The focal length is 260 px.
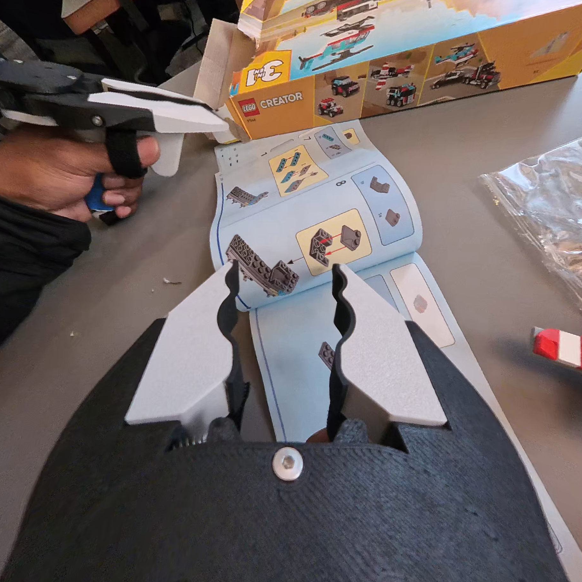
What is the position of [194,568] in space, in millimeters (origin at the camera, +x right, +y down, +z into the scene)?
(-15, 42, 39)

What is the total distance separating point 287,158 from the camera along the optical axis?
234 millimetres

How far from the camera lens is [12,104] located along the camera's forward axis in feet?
0.543

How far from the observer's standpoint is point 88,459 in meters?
0.054

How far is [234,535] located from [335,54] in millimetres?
275

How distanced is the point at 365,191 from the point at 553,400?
151 millimetres

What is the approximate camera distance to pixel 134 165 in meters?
0.208

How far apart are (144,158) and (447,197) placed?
0.240m

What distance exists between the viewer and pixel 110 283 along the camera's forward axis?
9.84 inches

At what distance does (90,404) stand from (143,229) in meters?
0.241

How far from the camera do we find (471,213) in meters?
0.177

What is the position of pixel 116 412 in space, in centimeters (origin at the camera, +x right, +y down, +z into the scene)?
(-4.2, 2.9, 6.2)

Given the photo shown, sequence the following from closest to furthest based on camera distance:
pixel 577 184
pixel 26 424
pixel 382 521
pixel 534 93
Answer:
pixel 382 521 < pixel 577 184 < pixel 534 93 < pixel 26 424

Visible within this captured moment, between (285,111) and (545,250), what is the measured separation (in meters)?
0.220

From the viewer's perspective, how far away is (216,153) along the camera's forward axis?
266mm

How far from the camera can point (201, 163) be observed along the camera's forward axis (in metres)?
0.269

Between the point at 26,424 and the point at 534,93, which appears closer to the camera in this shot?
the point at 534,93

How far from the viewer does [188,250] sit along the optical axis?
23.6cm

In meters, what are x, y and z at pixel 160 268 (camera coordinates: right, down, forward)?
(-0.122, -0.022, 0.238)

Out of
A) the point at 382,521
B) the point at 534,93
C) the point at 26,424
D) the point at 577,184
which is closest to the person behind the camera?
the point at 382,521

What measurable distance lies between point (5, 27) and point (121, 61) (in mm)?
4713

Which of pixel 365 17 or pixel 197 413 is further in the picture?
pixel 365 17

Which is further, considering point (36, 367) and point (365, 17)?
point (36, 367)
